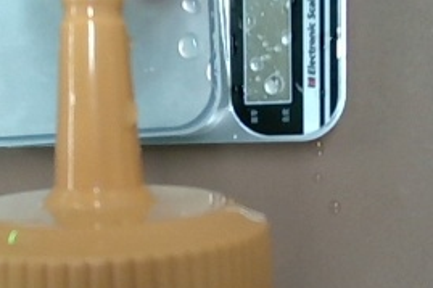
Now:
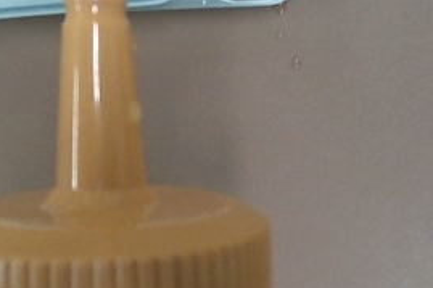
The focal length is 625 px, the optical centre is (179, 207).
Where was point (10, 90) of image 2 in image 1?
hidden
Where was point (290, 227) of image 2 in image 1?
out of view
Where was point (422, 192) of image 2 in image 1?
out of view
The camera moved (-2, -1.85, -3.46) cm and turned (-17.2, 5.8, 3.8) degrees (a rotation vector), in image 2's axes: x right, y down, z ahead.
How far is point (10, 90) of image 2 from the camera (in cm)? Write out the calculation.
Same point in image 1: hidden, so can't triangulate
Depth: about 36.7 cm
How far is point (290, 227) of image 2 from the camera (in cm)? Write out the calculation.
Same point in image 1: out of view, so can't triangulate
Depth: about 37.3 cm
